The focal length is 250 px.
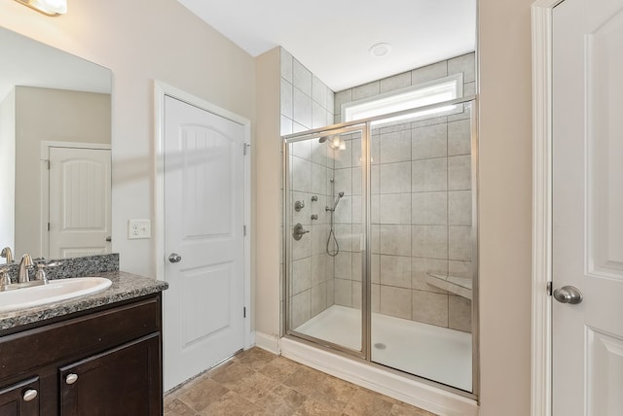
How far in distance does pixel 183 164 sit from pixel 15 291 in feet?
3.44

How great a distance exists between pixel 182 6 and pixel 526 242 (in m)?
2.59

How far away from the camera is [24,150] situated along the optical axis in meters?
1.21

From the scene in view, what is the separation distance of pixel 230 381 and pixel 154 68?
7.28 feet

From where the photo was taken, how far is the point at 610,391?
886mm

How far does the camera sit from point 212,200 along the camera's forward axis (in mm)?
1999

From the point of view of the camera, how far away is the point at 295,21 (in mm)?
1995

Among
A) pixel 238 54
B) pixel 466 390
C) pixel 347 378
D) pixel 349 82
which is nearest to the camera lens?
pixel 466 390

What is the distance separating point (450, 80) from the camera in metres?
2.50

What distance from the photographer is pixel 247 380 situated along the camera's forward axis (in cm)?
184

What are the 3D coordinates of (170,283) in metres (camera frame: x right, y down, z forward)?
(-0.96, 0.51, 1.73)

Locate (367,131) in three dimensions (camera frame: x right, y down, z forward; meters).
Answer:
(0.44, -0.60, 2.00)

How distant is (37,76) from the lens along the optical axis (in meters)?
1.24

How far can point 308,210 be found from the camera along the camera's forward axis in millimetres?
2516

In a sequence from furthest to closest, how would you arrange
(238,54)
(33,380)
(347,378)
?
(238,54) > (347,378) > (33,380)

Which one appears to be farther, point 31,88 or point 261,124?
point 261,124

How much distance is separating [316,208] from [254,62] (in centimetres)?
152

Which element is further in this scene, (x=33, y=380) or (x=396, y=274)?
(x=396, y=274)

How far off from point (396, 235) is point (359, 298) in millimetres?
692

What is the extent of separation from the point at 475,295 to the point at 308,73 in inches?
96.6

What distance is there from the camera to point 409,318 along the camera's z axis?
8.16 ft

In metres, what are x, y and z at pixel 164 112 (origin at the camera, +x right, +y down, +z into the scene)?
(-0.98, -0.64, 1.69)
